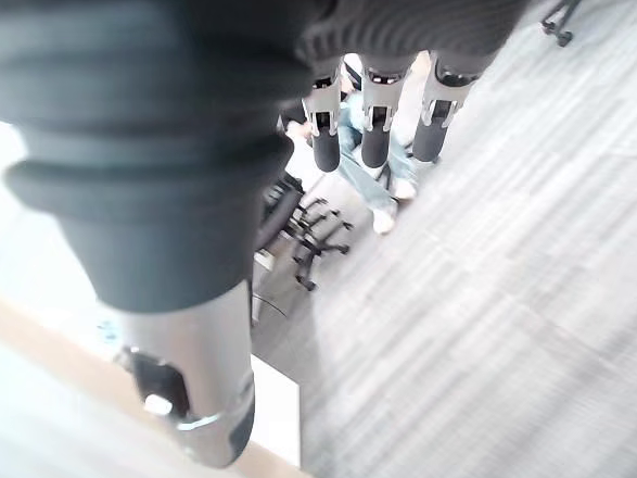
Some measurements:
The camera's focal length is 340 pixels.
### What's the length of the vector from pixel column 149, row 363 to pixel column 255, row 226? Use cm. Roughly is fine. Use a full sentence.
A string stretched from pixel column 149, row 363 to pixel column 255, row 226 would measure 3 cm.

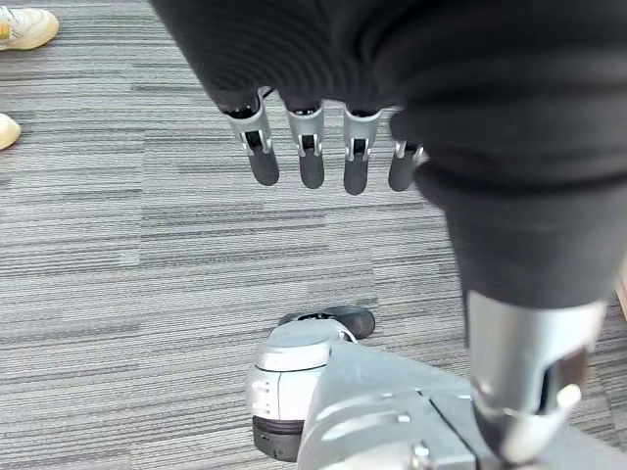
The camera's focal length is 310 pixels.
### What's the length of the vector from pixel column 348, row 380 to pixel column 438, row 300? Use cm. Roughly is fine. Use a full sentence.
A string stretched from pixel column 348, row 380 to pixel column 438, row 300 would measure 45 cm.

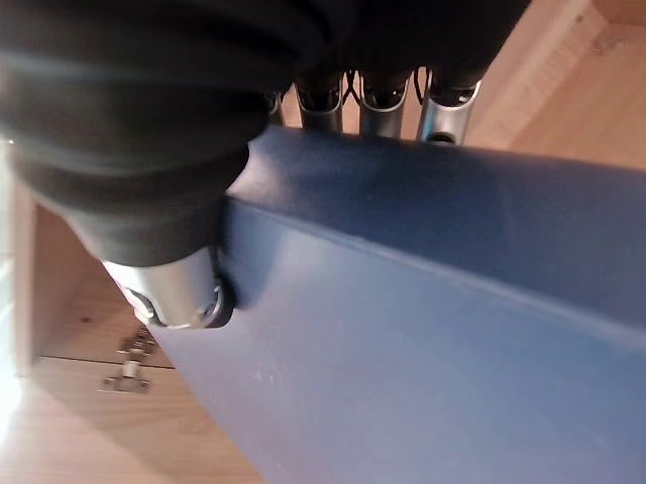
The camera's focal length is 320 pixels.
### What's the length of the vector from pixel column 409, row 37 to pixel column 117, row 449? Use cm. Roughly is fine. Use a full sentence.
A string stretched from pixel column 409, row 37 to pixel column 117, row 449 would measure 49 cm.

